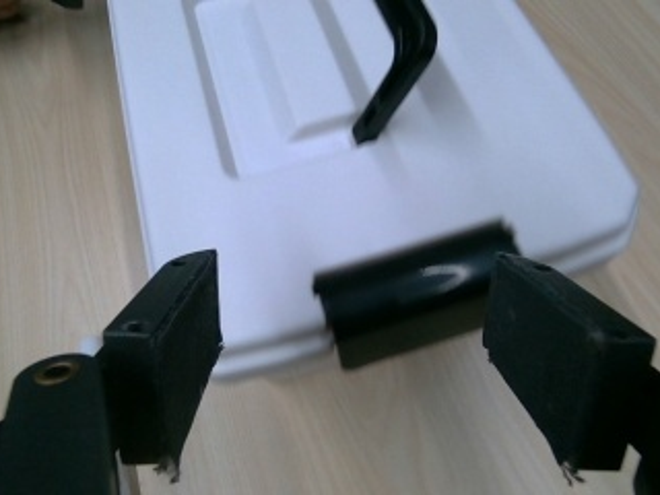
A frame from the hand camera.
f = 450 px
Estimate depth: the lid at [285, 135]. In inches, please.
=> 6.9 in
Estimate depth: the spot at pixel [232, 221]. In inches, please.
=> 6.2 in
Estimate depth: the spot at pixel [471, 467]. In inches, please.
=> 10.2 in
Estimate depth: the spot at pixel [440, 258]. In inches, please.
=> 5.9 in
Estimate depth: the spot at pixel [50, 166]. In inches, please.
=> 13.5 in
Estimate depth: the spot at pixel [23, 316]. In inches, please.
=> 11.6 in
